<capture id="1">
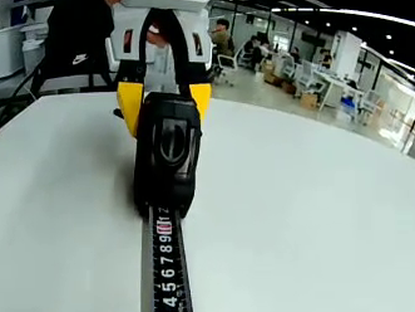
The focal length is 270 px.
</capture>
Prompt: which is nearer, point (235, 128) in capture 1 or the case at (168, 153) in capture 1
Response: the case at (168, 153) in capture 1

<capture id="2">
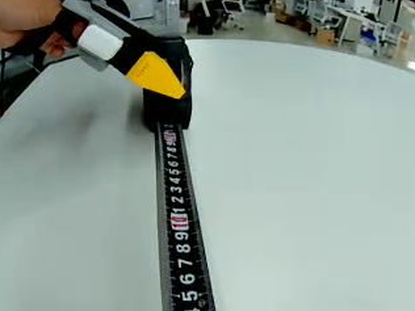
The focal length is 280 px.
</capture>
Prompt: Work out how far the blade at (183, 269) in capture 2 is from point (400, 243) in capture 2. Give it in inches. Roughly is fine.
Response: 6 in

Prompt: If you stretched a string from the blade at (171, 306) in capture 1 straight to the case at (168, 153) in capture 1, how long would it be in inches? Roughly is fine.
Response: 4 in

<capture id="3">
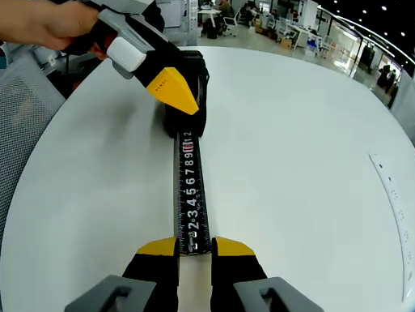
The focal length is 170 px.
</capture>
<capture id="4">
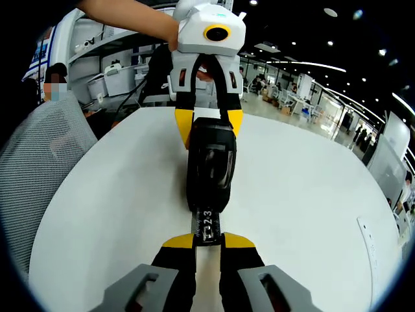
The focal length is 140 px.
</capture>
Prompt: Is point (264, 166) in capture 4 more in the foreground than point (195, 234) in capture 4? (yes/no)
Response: no

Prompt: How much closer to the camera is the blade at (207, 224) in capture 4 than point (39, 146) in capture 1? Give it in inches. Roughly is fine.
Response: 6 in

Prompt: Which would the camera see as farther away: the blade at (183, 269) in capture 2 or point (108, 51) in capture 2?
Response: point (108, 51) in capture 2

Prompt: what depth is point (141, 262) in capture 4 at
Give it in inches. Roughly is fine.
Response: 4 in

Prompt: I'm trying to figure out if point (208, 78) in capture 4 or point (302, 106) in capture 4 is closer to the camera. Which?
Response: point (208, 78) in capture 4

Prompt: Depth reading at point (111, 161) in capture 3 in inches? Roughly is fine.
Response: 7 in

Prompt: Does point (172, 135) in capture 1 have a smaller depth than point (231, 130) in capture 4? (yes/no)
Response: no

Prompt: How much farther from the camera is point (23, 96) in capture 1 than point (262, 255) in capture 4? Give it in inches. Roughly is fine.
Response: 31 in

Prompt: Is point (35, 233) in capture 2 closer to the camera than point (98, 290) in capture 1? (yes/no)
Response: no

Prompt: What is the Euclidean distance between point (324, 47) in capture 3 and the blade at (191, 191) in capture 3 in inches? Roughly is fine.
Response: 209 in

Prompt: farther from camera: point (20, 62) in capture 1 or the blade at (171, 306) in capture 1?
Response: point (20, 62) in capture 1

